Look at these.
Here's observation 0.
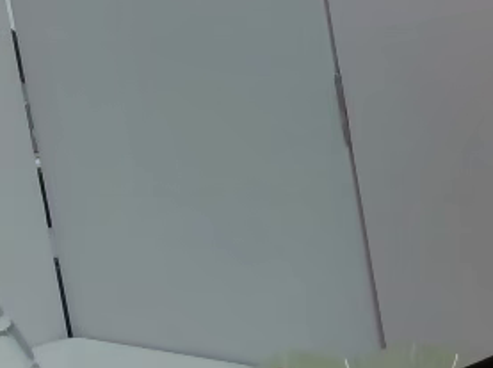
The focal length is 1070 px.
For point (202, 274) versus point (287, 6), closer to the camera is point (287, 6).
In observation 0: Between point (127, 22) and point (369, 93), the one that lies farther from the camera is point (127, 22).
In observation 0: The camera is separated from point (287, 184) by 0.77 meters.
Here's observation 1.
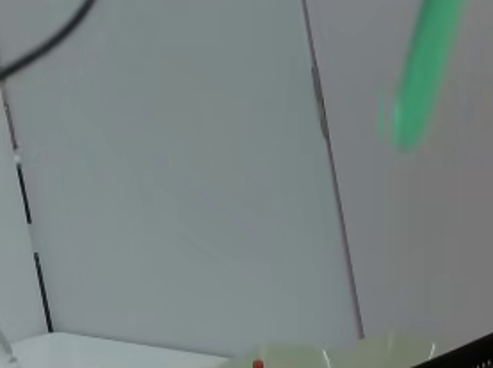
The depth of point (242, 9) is 0.75 meters.
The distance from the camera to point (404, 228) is 0.68 meters.
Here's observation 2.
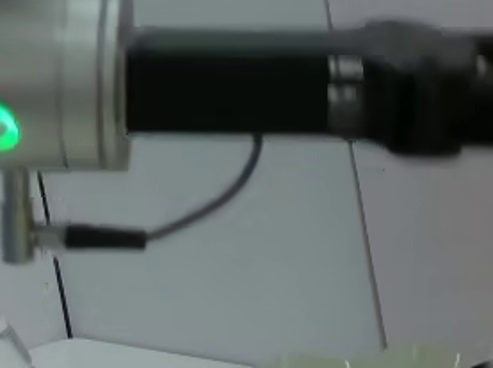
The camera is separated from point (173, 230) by 0.87 meters.
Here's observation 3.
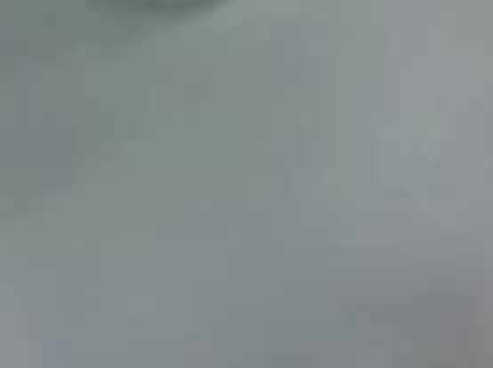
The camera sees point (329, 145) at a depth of 0.24 meters.
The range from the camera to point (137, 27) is 0.24 meters.
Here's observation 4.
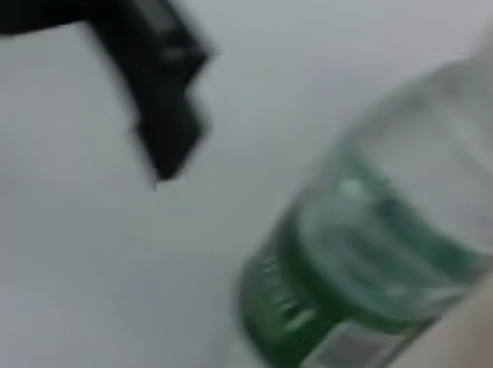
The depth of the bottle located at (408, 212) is 0.30 meters.
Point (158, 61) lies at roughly 0.28 meters from the camera.
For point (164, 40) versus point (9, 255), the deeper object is point (9, 255).
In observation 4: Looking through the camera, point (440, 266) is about 0.31 meters away.
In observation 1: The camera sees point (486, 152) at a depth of 0.63 meters.
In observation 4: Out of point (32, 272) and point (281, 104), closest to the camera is point (32, 272).
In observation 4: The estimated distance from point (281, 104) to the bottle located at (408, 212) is 0.18 meters.
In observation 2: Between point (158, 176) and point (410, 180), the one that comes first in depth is point (410, 180).
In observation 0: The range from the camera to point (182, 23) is 0.82 meters.
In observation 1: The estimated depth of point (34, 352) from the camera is 0.96 meters.
